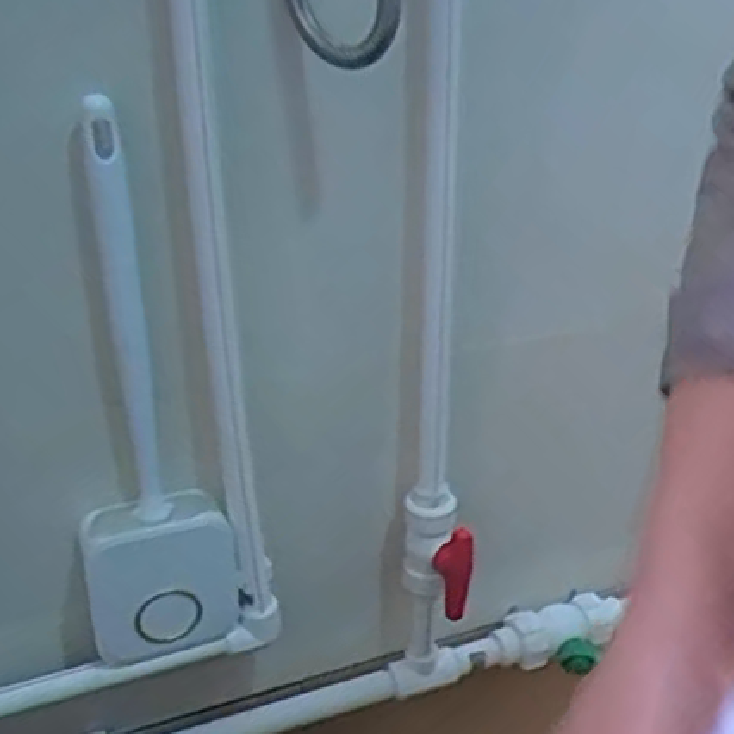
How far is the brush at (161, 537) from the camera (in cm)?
64.3
